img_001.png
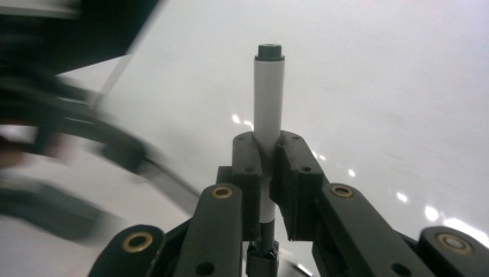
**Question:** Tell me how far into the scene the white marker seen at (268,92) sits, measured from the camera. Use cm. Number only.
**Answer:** 8.7

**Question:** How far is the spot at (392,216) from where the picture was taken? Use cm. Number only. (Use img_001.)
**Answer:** 17.2

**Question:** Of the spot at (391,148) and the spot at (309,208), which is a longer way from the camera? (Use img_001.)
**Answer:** spot at (391,148)

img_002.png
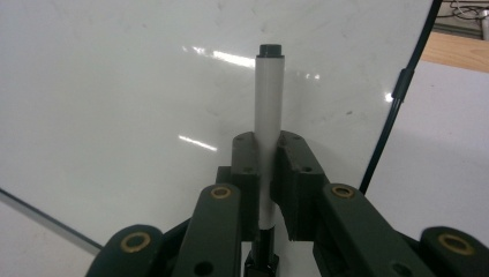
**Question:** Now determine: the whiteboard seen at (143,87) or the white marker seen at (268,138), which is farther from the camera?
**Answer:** whiteboard

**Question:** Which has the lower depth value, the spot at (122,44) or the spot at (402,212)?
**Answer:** spot at (122,44)

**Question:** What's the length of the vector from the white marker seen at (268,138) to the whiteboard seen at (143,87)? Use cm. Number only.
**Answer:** 8.7

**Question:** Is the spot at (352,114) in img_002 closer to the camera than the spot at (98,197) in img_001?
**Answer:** Yes.

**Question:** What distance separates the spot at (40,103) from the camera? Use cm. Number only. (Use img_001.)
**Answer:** 15.7

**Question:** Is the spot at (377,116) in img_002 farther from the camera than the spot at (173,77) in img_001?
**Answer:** No.

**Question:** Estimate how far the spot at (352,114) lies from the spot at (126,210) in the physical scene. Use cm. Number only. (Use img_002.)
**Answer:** 13.7

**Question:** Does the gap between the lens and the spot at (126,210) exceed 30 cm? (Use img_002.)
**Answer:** No.

